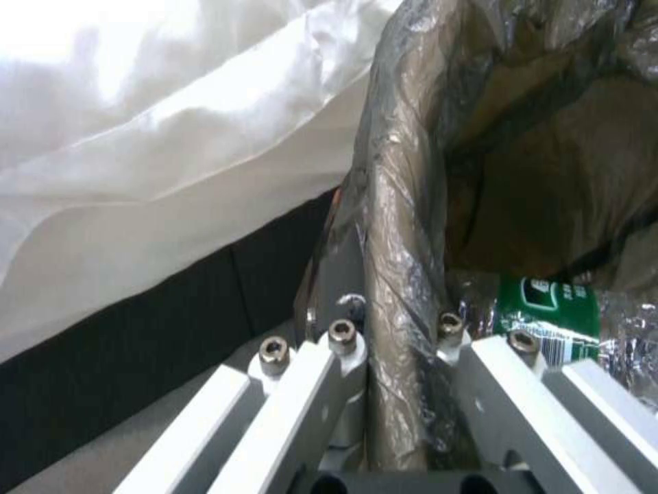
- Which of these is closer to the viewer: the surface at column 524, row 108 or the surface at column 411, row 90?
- the surface at column 411, row 90
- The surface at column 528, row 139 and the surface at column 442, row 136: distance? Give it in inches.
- 3.0 inches
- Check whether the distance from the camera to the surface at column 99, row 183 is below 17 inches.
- yes
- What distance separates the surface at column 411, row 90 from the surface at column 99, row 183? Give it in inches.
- 7.1 inches
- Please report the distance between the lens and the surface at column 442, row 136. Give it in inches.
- 5.0 inches
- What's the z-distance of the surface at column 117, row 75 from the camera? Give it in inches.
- 6.8 inches
